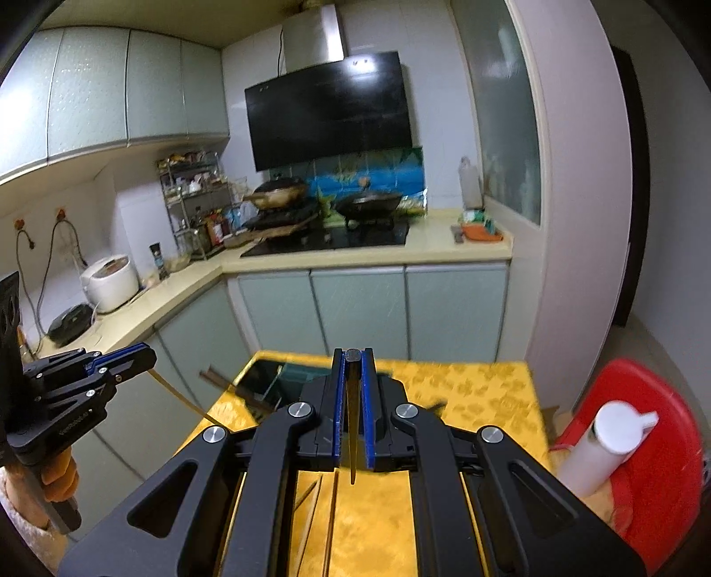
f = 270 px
Distance of the point at (387, 302) from the lens? Roughly is fine. 103 centimeters
Verify: the point at (320, 443) has smaller depth from the camera than the point at (180, 420). Yes or no? yes
Which would the camera see as farther away: the point at (365, 332) or the point at (287, 374)? the point at (365, 332)
Range to the point at (441, 69)? Roughly is fine. 100 centimeters
Camera-to-point at (305, 476) range? Roughly is fine. 36 centimeters
